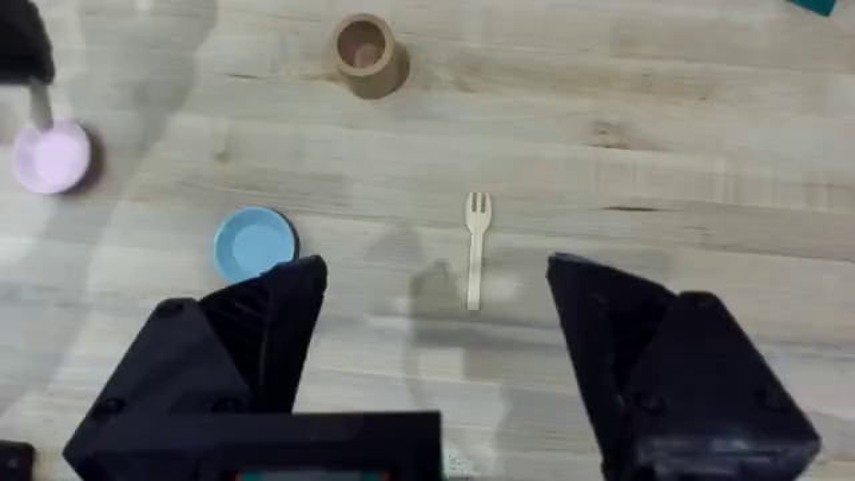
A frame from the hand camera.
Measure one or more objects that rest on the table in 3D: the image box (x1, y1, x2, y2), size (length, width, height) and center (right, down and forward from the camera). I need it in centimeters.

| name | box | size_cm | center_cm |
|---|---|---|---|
| wooden cup | [331, 13, 409, 99] | [6.5, 6.1, 5.7] | [-5.4, -16.9, 46.0] |

